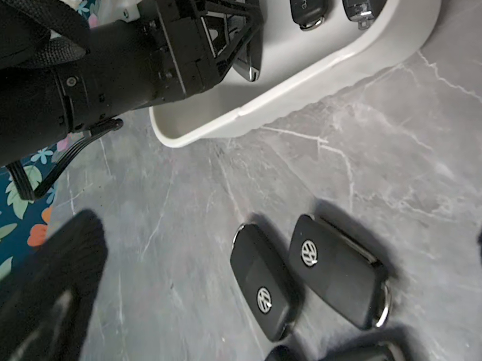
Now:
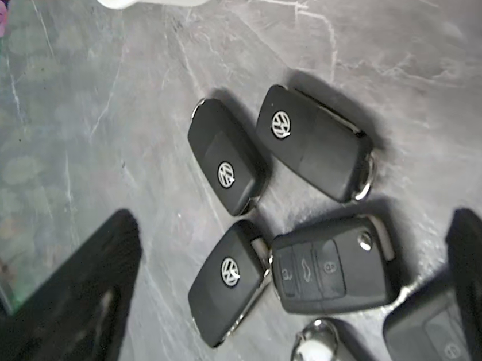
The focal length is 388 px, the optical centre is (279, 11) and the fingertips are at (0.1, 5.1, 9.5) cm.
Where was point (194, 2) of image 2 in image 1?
[235, 135]
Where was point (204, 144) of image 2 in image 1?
[244, 269]
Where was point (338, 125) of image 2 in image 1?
[357, 255]
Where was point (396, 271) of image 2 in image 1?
out of view
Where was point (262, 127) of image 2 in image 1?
[293, 254]
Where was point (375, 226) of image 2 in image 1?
[393, 354]
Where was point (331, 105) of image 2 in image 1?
[351, 234]
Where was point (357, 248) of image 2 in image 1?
out of view
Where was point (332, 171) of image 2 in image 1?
[353, 300]
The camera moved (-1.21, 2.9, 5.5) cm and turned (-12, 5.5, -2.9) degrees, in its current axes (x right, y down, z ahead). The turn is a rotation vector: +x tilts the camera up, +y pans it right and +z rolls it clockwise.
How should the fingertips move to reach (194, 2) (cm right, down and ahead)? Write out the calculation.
Match in image 1: (235, 135)
Lens distortion: small, but non-square pixels can throw off triangulation
Depth by eye: about 25.2 cm
Right of the camera = (x - centre x) * depth / focal length = (194 - 279) * 25.2 / 388 = -5.5 cm
Down from the camera = (y - centre y) * depth / focal length = (2 - 11) * 25.2 / 388 = -0.6 cm
From the fingertips = (right, down, depth) - fingertips = (-5.5, -0.6, 25.2) - (0.1, 5.1, 9.5) = (-5.6, -5.7, 15.7) cm
Would the fingertips close on that exact spot? no
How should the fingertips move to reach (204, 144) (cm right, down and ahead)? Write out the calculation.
Match in image 1: (244, 269)
Lens distortion: small, but non-square pixels can throw off triangulation
Depth by eye: about 23.2 cm
Right of the camera: about -4.5 cm
Down from the camera: about 7.4 cm
From the fingertips = (right, down, depth) - fingertips = (-4.5, 7.4, 23.2) - (0.1, 5.1, 9.5) = (-4.6, 2.3, 13.7) cm
Would the fingertips close on that exact spot? no
